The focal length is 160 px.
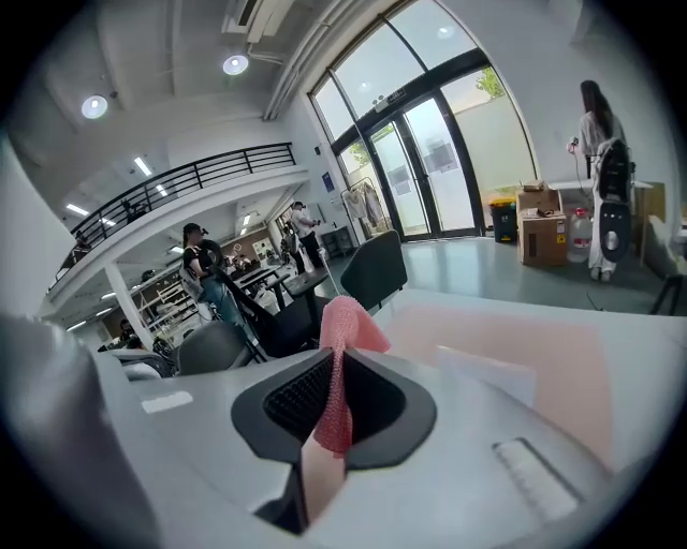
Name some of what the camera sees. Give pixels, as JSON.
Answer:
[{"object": "mat", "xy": [549, 371]}, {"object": "cloth", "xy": [346, 326]}]

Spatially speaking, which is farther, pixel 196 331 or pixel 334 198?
pixel 334 198

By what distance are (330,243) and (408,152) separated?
2.757 m

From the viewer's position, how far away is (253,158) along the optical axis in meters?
3.332

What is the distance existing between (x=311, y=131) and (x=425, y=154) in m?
2.688

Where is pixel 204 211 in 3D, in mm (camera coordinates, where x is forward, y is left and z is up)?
(2776, 2896, 1252)

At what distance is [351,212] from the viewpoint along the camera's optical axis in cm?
344.6

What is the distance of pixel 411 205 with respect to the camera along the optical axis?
8.935 ft

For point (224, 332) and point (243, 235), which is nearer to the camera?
point (224, 332)

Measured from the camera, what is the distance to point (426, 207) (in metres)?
2.516

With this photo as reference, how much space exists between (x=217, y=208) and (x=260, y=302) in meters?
2.760

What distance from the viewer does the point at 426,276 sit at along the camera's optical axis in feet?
5.968

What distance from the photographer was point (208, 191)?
2.647 metres

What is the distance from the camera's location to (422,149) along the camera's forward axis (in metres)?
2.078

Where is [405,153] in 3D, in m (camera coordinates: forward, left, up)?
(2.299, -1.097, 1.968)

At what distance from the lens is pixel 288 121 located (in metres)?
3.415

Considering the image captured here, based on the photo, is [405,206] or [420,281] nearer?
[420,281]

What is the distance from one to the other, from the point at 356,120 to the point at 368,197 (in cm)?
164.3
